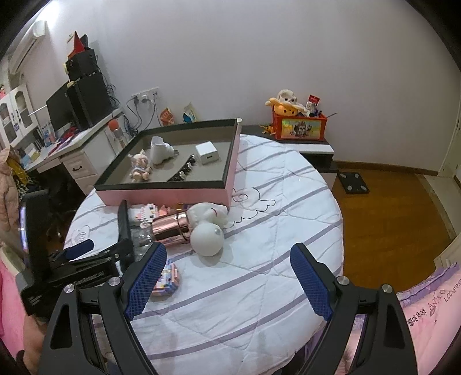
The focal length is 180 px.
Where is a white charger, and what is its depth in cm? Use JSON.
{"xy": [206, 152], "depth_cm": 36.7}
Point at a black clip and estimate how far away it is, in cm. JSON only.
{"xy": [184, 170], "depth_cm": 35.7}
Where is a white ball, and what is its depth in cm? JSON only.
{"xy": [207, 239], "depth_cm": 21.2}
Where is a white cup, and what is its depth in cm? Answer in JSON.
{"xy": [160, 150], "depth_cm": 37.5}
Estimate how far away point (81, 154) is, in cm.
80.4
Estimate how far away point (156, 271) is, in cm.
9.6
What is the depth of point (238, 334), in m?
0.155
